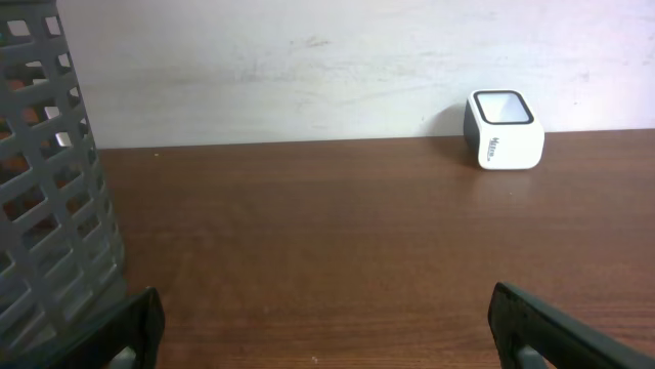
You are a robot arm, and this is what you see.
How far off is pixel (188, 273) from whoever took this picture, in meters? Around 0.349 m.
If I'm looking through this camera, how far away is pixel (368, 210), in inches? The camera is 17.0 in from pixel (368, 210).
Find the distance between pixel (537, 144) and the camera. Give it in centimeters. Pixel (537, 144) sits about 48.0 cm away.
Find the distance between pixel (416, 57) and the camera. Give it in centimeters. Its depth is about 56.5 cm.
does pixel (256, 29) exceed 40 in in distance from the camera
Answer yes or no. No
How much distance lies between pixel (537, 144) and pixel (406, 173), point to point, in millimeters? It comes to 192 mm.
